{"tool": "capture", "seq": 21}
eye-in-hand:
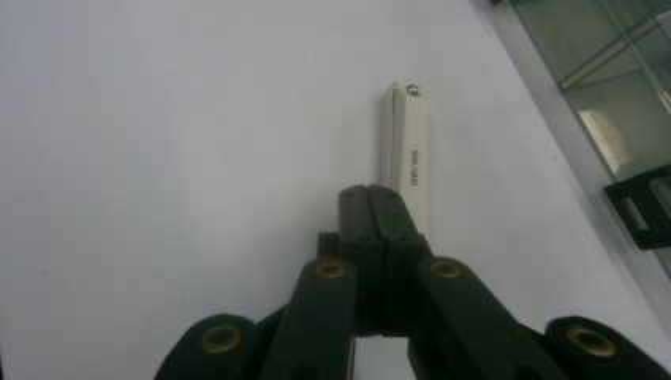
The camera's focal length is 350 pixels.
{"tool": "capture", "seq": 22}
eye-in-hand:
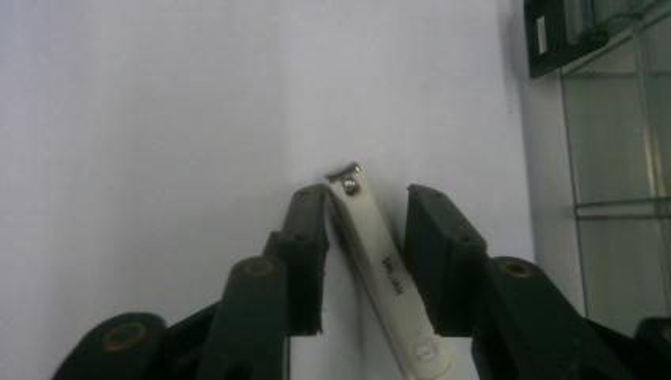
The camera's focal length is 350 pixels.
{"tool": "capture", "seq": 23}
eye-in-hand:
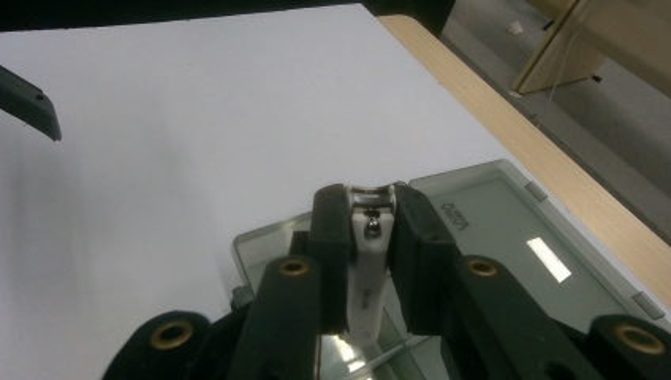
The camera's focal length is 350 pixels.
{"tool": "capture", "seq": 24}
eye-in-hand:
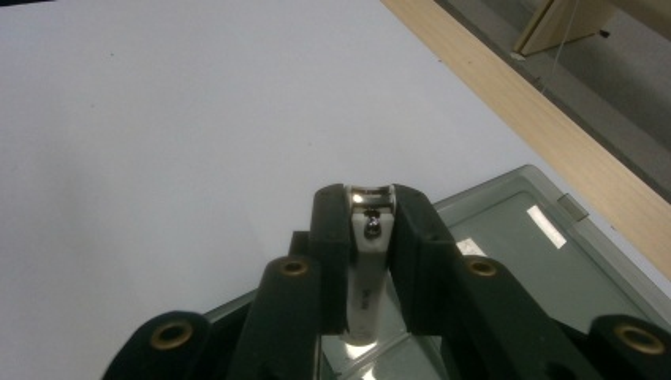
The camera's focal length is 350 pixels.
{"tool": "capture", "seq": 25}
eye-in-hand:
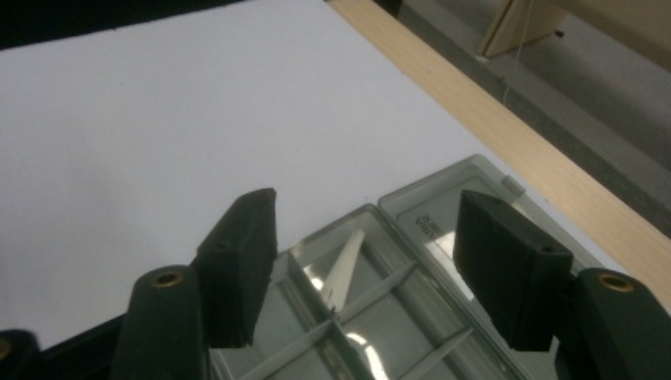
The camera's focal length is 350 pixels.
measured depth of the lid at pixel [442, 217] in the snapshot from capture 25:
263 mm
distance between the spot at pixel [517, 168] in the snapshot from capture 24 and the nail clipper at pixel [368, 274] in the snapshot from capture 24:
198 mm
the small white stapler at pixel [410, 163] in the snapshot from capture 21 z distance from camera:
120 mm
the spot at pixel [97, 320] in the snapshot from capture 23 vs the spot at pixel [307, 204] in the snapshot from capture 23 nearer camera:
the spot at pixel [97, 320] in the snapshot from capture 23
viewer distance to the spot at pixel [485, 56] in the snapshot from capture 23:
1746 mm
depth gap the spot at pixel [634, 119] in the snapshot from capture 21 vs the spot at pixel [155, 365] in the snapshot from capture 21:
31 mm
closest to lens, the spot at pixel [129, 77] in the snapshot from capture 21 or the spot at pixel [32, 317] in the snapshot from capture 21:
the spot at pixel [32, 317] in the snapshot from capture 21
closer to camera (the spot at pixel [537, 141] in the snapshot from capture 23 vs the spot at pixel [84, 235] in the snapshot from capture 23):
the spot at pixel [84, 235] in the snapshot from capture 23
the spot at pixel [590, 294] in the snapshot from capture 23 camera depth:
264 mm
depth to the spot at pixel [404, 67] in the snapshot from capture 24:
313 mm
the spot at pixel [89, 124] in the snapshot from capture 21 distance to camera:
109 mm
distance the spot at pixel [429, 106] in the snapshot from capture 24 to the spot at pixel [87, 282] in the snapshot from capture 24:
265 mm
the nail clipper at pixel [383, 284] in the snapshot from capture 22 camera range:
91 mm
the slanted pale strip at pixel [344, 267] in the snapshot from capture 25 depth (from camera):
225 mm
